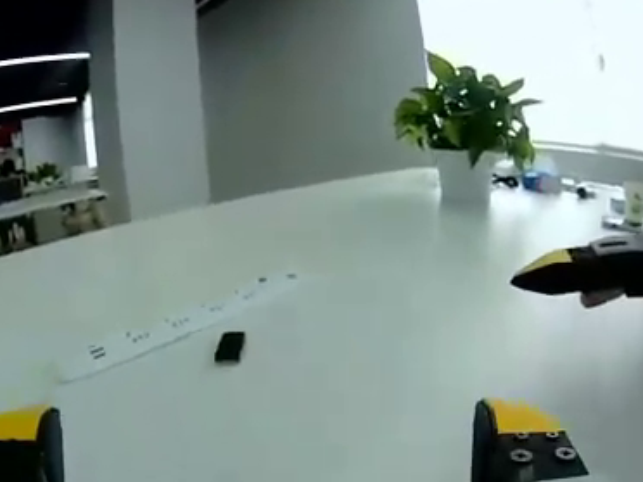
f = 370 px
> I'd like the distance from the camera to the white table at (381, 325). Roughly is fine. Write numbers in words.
Three hundred twelve millimetres.
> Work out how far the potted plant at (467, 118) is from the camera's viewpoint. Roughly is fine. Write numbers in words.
Seven hundred thirty millimetres.
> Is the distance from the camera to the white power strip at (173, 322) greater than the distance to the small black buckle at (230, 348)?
Yes.
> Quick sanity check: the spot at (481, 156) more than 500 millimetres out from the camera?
Yes.
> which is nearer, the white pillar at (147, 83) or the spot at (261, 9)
The white pillar at (147, 83).
